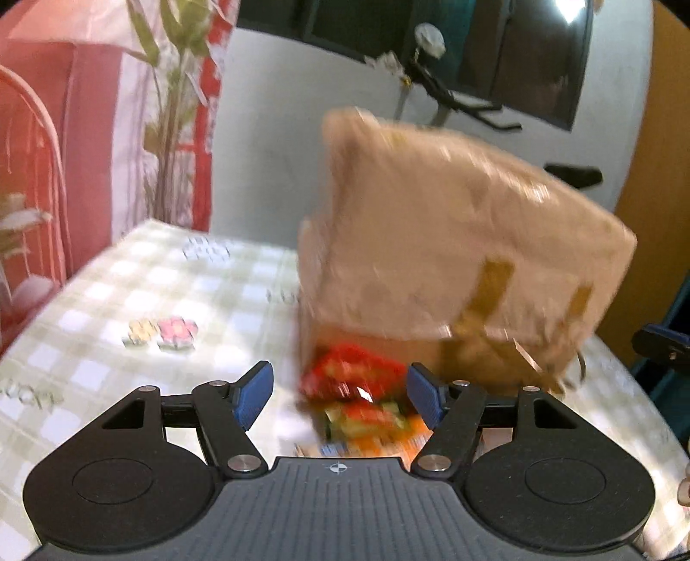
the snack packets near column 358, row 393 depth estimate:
24.0 centimeters
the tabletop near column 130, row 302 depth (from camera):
31.4 centimeters
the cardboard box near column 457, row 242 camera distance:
19.2 centimeters
